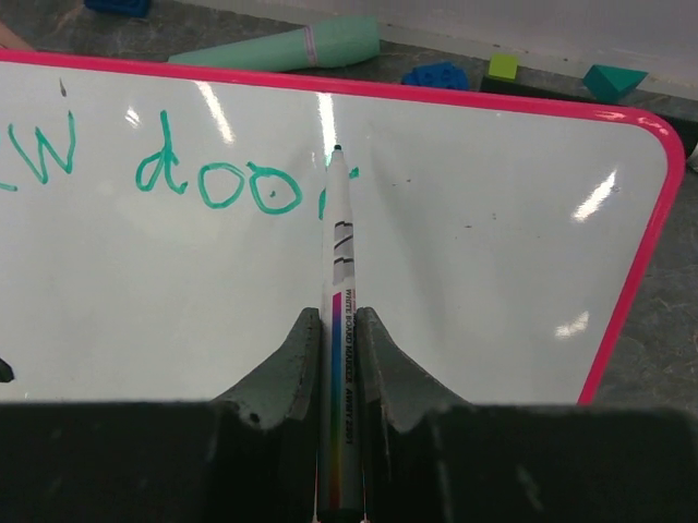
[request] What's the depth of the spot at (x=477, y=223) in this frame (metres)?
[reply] Roughly 0.214 metres.
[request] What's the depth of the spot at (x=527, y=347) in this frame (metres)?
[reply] Roughly 0.237 metres.
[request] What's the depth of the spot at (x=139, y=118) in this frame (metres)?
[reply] Roughly 0.225 metres.
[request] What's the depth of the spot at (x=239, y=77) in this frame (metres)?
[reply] Roughly 0.206 metres.
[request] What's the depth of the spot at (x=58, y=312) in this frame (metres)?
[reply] Roughly 0.294 metres.
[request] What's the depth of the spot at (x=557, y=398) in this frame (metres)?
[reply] Roughly 0.247 metres.
